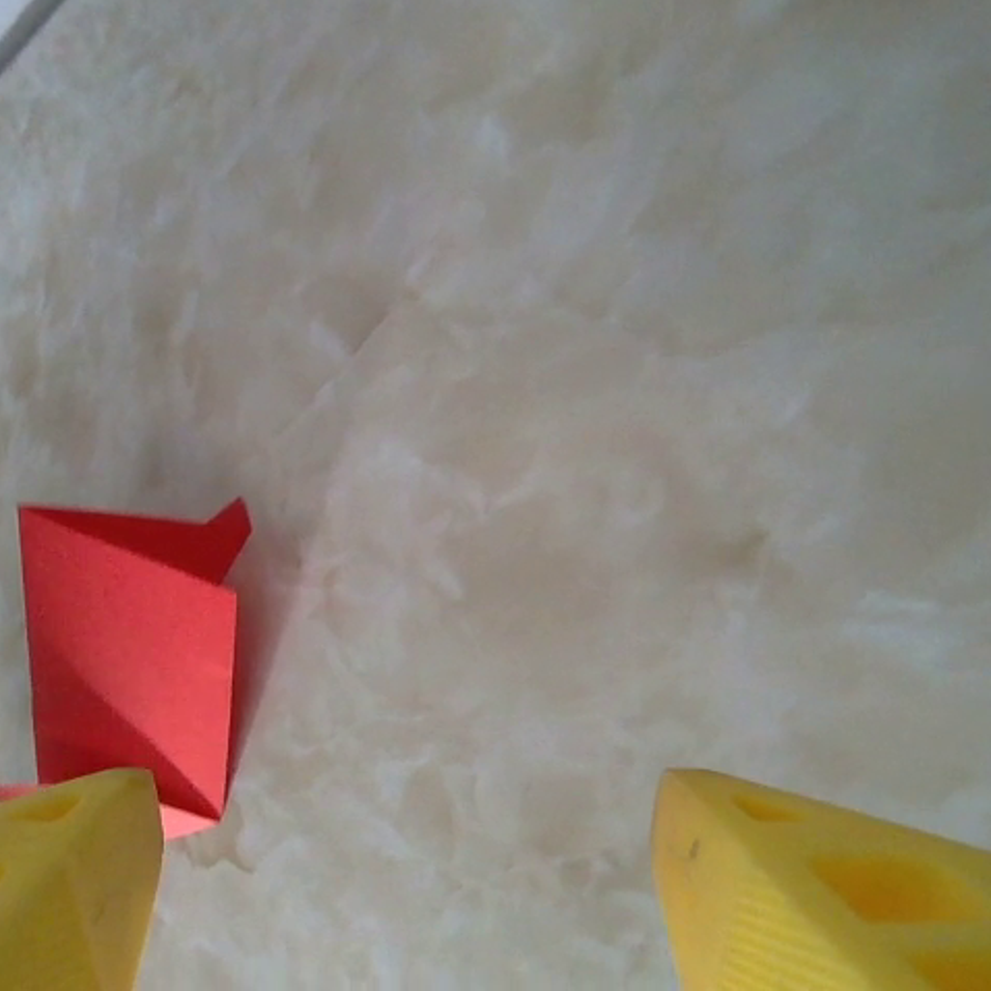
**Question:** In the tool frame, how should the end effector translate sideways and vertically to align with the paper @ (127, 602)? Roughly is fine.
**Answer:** Left 96 mm and down 83 mm.

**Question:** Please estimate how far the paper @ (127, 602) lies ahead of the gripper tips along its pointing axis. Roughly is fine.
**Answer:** 174 mm.

